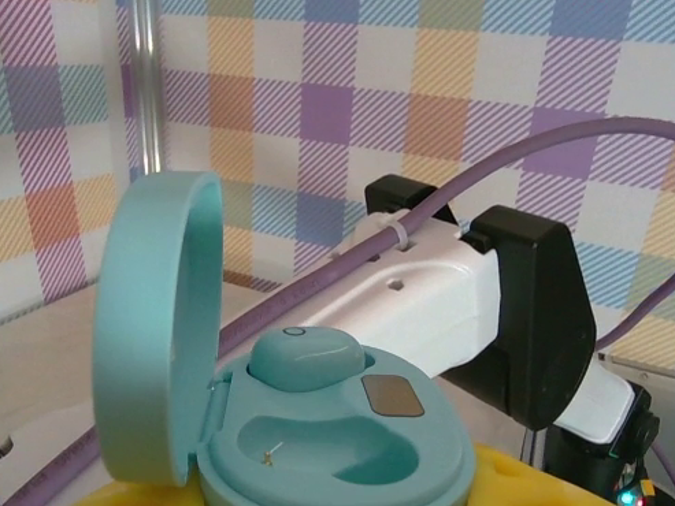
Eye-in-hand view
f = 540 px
measured depth of the open charging case near x=438, y=461: 7 centimeters
the surface at x=74, y=82 observed depth: 83 centimeters
the surface at x=249, y=278 distance to camera: 102 centimeters
camera depth of the surface at x=15, y=104: 75 centimeters
